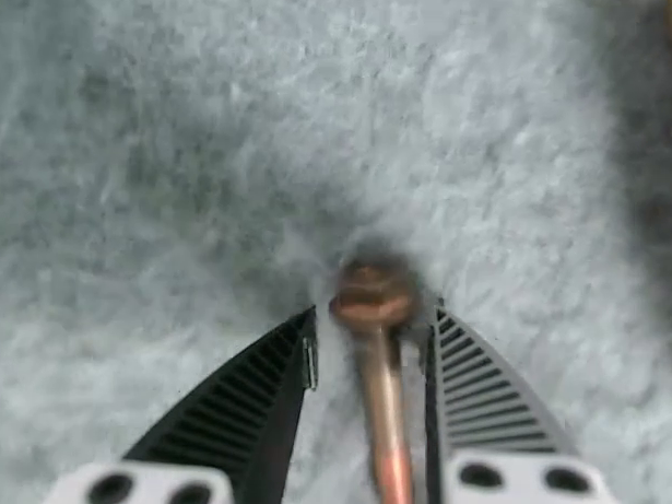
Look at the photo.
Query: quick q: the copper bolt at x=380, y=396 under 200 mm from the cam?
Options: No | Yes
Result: Yes
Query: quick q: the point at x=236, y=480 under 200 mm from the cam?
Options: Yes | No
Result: Yes
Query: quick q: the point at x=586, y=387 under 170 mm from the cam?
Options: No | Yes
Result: Yes
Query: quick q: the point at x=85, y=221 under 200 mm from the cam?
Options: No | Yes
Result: Yes
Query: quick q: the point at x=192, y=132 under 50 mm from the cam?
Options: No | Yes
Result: No
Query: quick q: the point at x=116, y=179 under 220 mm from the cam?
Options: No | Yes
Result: Yes
